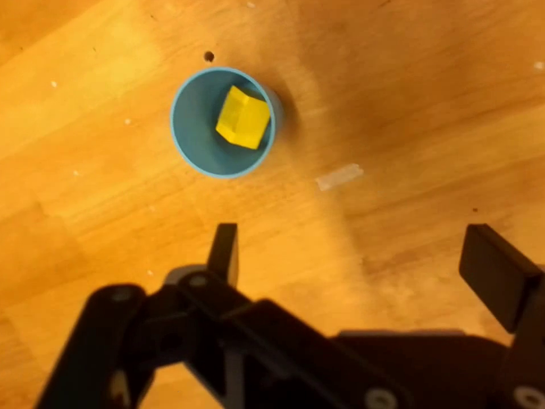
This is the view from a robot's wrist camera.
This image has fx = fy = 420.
<question>Camera-to-spot at [72, 188] range? Roughly is fine.</question>
<answer>47 cm</answer>
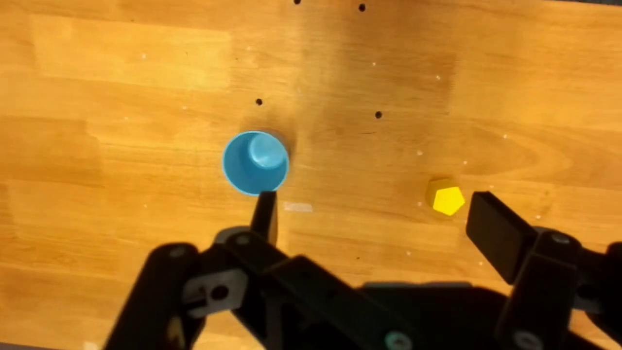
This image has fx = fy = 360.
<question>Camera-to-spot at [252, 78] range? Roughly is fine.</question>
<answer>49 cm</answer>
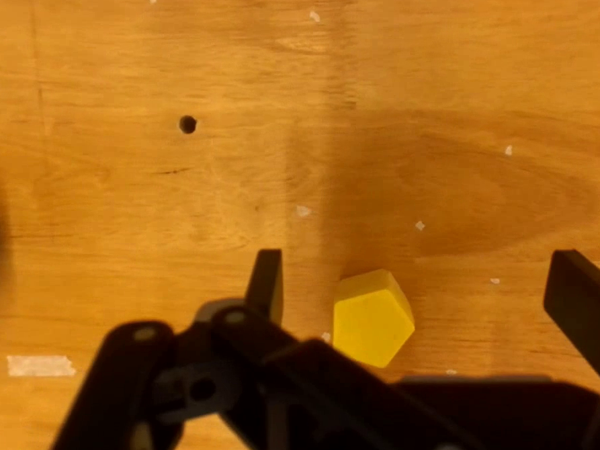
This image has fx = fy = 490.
<question>Camera-to-spot at [411, 81] range? Roughly is fine.</question>
<answer>25 cm</answer>
